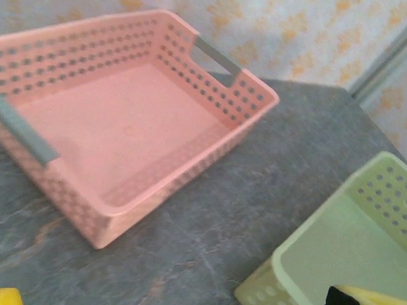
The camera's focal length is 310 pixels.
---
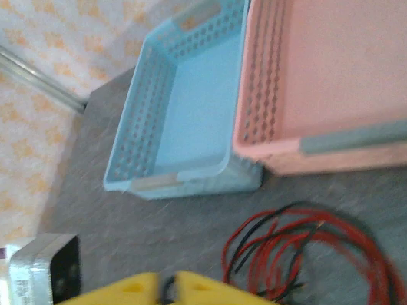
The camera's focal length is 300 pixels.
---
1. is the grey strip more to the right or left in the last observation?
right
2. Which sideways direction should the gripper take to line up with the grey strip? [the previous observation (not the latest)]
left
